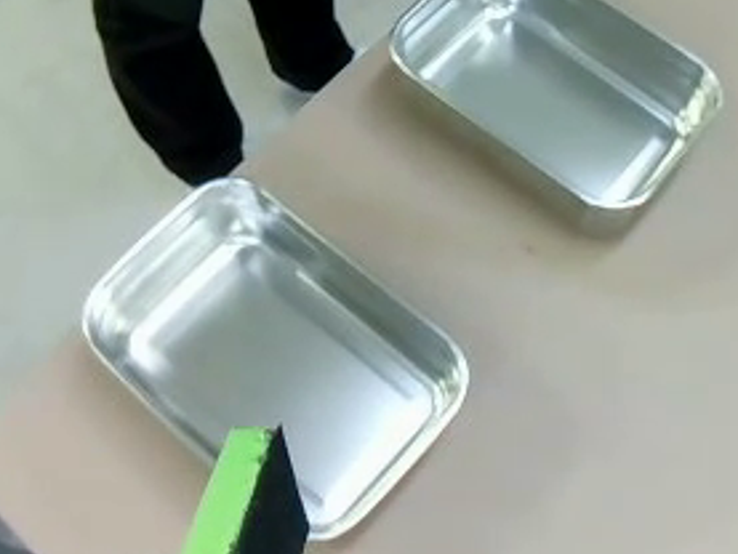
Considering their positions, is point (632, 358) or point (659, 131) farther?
point (659, 131)

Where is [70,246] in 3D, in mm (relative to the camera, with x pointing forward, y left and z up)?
(1593, 508, 45)

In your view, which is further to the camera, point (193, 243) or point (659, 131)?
point (659, 131)

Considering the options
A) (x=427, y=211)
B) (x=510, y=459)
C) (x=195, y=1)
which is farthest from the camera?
(x=195, y=1)

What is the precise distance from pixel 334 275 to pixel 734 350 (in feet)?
0.78

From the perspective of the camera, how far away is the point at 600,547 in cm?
49.8

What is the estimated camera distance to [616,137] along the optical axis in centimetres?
59.1

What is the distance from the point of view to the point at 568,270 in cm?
56.3

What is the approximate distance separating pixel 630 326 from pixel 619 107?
0.15m

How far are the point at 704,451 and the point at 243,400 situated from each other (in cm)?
25.9

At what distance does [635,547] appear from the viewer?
1.629 ft

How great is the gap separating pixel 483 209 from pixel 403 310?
0.11 m

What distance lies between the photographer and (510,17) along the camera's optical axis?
617 millimetres

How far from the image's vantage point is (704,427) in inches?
20.51

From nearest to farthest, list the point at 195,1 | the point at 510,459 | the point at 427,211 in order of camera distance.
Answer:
the point at 510,459, the point at 427,211, the point at 195,1

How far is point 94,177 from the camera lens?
1.64m

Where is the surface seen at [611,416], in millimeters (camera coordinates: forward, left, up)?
(527, -134, -80)

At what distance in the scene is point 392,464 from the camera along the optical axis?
0.48m

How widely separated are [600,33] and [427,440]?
0.933 feet

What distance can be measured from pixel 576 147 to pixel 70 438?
0.35m

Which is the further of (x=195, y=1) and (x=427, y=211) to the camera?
(x=195, y=1)

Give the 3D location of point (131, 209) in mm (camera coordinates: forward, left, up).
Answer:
(1616, 406, 110)

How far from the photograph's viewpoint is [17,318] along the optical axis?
5.079 feet
